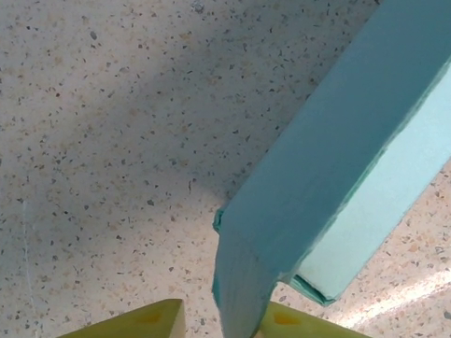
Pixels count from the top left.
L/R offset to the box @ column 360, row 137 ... 29 millimeters right
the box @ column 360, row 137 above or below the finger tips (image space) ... above
